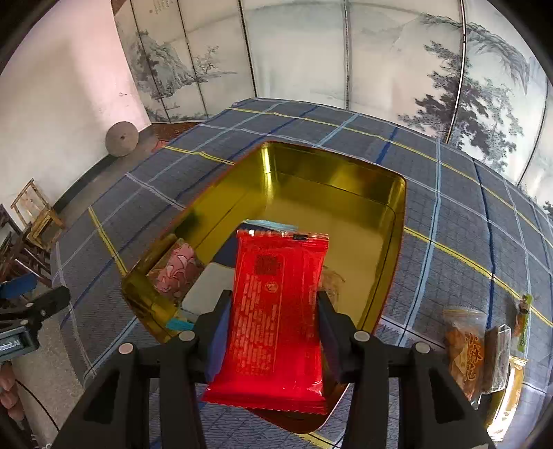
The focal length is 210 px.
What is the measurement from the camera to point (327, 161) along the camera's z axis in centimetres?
22.6

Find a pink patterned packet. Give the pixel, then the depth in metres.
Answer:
[176, 273], 0.161 metres

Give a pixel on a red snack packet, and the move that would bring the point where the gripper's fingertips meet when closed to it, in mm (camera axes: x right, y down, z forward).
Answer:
(277, 311), offset (1, 2, -21)

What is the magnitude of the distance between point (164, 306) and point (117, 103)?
299.7 cm

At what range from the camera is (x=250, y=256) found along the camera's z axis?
4.95 inches

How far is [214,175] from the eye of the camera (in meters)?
0.295

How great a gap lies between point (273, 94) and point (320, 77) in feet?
0.899

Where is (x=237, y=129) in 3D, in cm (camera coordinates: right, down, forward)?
(-7.4, -23.2, 40.1)

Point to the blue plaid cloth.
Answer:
[460, 221]

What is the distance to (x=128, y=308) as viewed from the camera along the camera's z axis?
175mm

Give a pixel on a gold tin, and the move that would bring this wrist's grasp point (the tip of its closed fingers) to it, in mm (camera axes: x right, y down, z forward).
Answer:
[331, 182], offset (70, -104, 113)

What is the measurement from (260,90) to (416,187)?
103.7 centimetres

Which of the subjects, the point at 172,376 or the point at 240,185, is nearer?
the point at 172,376

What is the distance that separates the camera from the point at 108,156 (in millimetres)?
1986

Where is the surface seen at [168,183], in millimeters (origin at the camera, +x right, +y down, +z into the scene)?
(-166, -88, 302)

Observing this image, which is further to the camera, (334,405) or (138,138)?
(138,138)

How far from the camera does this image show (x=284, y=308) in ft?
0.355

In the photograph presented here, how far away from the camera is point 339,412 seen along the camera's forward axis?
10.9cm

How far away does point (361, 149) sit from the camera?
30.8 cm

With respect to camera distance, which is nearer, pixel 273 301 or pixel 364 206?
pixel 273 301

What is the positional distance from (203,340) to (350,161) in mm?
214
